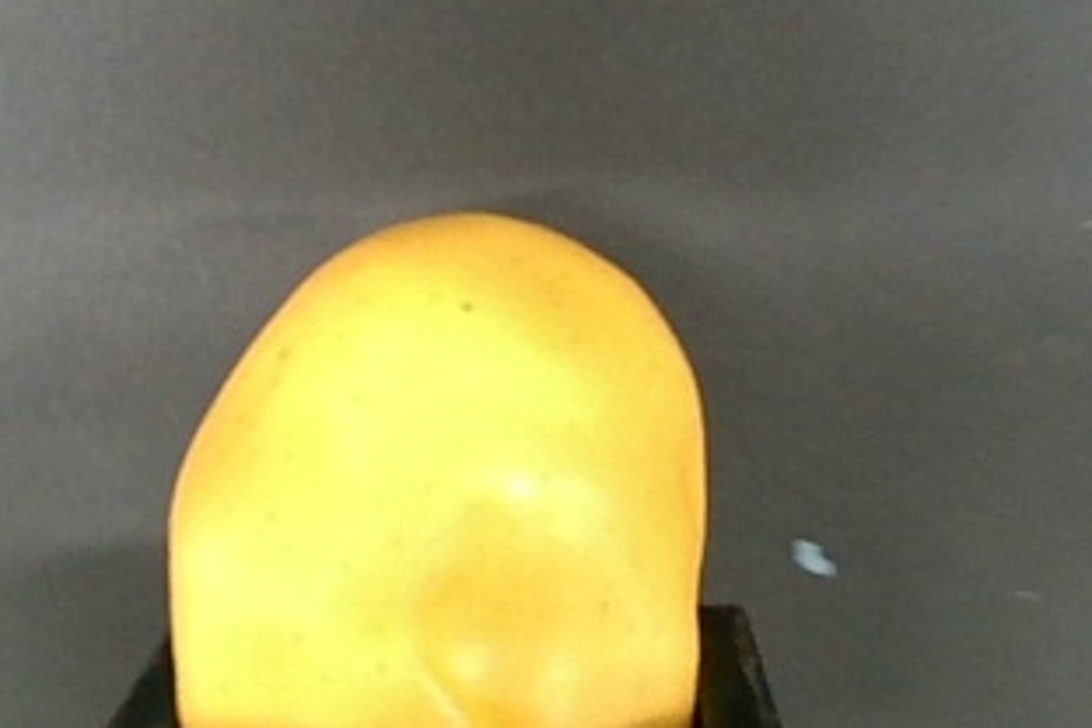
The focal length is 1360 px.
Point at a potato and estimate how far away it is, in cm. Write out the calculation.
Location: (435, 533)
Edge pixels: (173, 631), (694, 631)
Size in pixels = 694 − 173 = 521 px
Physical size ≈ 5.1 cm
Distance from the camera = focal length × physical size ÷ size in pixels = 1360 × 5.1 ÷ 521 = 13.3 cm
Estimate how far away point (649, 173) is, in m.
0.178
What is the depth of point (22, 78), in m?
0.166
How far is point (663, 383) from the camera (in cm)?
13.9
